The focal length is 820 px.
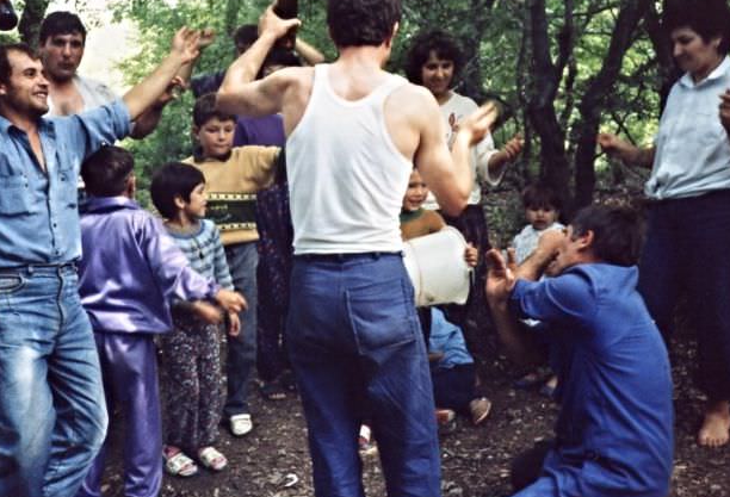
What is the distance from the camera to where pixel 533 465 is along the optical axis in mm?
3879

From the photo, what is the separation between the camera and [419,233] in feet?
14.9

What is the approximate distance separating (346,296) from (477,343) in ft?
10.9

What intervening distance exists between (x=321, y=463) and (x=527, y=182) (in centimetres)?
424

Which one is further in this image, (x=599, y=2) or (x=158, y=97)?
(x=599, y=2)

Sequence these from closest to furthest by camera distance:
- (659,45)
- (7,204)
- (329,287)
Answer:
(329,287) < (7,204) < (659,45)

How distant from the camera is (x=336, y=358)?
2.75 meters

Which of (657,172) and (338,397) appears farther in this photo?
(657,172)

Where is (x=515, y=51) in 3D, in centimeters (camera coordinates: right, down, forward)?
(109, -142, 596)

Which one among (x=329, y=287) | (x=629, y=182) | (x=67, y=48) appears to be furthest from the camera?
(x=629, y=182)

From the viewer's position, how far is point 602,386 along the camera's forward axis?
11.0ft

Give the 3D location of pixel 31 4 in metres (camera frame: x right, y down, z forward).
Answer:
(-2.58, -1.89, 6.25)

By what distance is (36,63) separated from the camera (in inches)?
129

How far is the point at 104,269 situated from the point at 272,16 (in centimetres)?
144

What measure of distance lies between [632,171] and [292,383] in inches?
187

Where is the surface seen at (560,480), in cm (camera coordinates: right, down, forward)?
(80, 95, 338)

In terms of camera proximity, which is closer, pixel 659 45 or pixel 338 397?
pixel 338 397

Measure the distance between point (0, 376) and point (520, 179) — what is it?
16.1 ft

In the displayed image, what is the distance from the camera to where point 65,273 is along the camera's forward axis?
3.32 metres

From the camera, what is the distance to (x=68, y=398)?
341 cm

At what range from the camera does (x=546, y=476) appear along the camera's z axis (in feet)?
11.5

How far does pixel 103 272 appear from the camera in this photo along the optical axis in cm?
371

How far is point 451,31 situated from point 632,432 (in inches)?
124
